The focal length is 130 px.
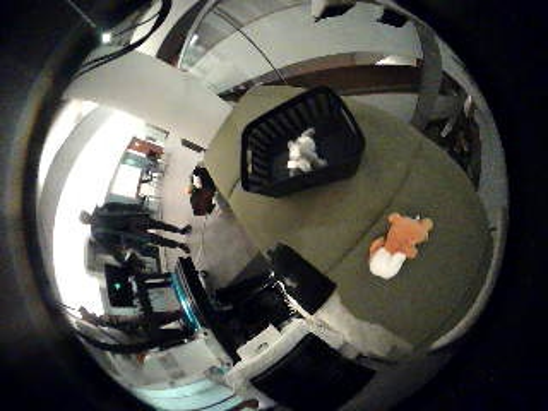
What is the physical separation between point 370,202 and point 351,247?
14.3 centimetres

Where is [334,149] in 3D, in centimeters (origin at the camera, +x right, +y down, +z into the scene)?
(21.7, -17.8, 39.1)

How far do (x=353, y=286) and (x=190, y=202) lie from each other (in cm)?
154.4

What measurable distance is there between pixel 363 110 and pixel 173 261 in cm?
345.1

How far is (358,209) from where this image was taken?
33.6 cm

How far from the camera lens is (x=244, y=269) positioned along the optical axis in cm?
68.2

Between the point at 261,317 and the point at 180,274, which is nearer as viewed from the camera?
the point at 180,274

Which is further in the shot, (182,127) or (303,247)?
(182,127)

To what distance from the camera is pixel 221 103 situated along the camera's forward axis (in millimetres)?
979

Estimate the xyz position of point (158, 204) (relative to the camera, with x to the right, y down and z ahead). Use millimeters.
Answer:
(-4318, 98, 3929)

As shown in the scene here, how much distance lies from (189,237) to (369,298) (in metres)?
2.25

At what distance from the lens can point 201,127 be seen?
3.283ft

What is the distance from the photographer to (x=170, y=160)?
3.86 meters

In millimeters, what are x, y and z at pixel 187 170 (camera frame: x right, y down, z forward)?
(-1793, -682, 2422)

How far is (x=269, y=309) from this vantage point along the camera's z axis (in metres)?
0.53

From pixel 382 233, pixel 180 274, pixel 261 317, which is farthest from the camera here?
pixel 261 317

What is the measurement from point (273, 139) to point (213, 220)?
1.28 m

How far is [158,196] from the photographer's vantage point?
13.684ft

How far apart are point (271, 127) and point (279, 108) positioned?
0.307 feet

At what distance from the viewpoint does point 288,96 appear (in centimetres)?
56.0

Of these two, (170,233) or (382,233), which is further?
(170,233)

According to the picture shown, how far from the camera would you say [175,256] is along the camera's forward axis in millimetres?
2123

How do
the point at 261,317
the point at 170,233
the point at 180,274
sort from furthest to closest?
the point at 170,233, the point at 261,317, the point at 180,274
